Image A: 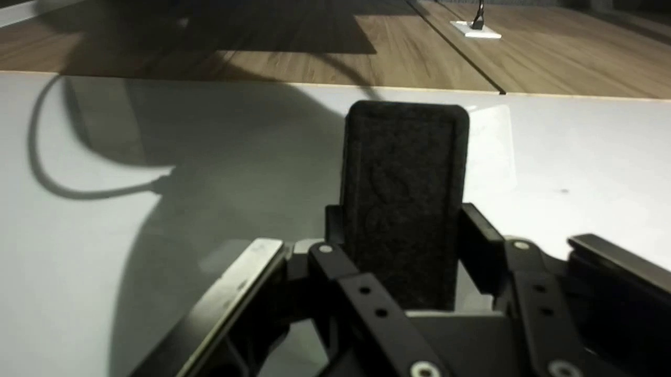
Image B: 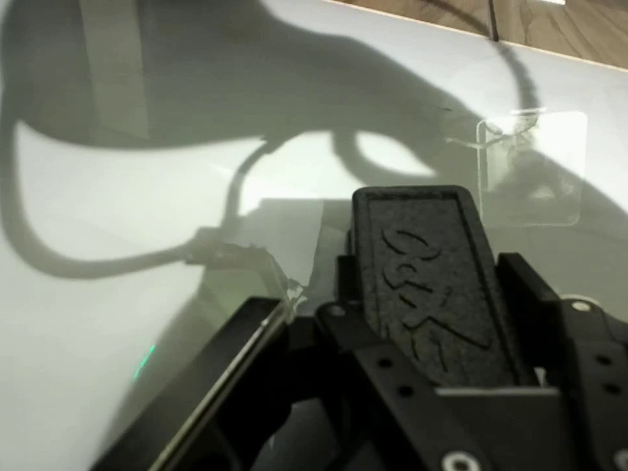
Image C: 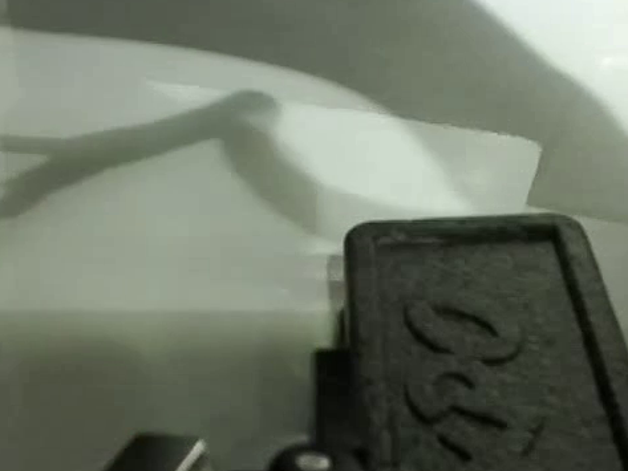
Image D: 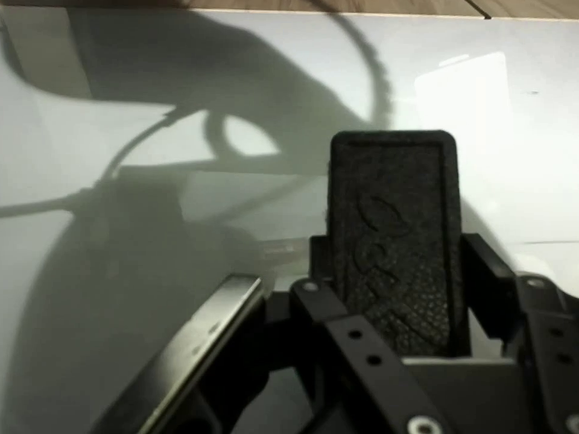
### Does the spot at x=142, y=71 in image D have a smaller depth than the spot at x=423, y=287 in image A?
no

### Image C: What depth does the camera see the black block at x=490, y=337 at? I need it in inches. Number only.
6.5

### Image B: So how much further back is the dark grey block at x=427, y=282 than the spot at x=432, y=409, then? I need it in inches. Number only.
2.8

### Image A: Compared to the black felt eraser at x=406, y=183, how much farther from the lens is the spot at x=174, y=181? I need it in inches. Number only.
7.9

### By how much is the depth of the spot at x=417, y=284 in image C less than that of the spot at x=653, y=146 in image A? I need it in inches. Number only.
12.3

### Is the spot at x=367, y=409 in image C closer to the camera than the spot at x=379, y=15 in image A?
yes

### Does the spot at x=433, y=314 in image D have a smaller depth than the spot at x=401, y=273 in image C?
yes

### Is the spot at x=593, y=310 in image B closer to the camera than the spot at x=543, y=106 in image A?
yes

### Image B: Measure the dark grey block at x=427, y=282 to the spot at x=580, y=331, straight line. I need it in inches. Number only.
2.0

